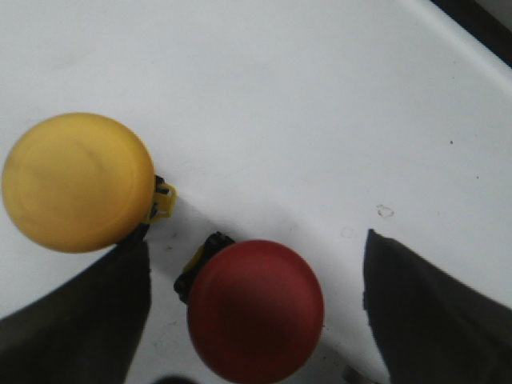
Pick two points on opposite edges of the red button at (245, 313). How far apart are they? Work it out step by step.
True span ≈ 3.9 cm
Endpoints: (207, 365), (293, 251)
Apparent span = sqrt((293 - 207)^2 + (365 - 251)^2) = 143 px
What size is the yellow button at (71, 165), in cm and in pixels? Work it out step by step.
True span ≈ 3.9 cm
Endpoints: (46, 119), (114, 243)
Apparent span = sqrt((114 - 46)^2 + (243 - 119)^2) = 141 px
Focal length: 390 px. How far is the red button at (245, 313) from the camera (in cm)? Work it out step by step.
Depth = focal length * true span / apparent span = 390 * 3.9 / 143 = 10.6 cm
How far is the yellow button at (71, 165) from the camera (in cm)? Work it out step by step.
Depth = focal length * true span / apparent span = 390 * 3.9 / 141 = 10.8 cm
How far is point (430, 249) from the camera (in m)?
0.205
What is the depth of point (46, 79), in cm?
18.1
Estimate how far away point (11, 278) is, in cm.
16.6
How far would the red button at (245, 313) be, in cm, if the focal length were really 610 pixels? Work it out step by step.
Depth = focal length * true span / apparent span = 610 * 3.9 / 143 = 16.6 cm
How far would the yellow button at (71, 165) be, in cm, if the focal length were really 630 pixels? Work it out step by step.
Depth = focal length * true span / apparent span = 630 * 3.9 / 141 = 17.4 cm
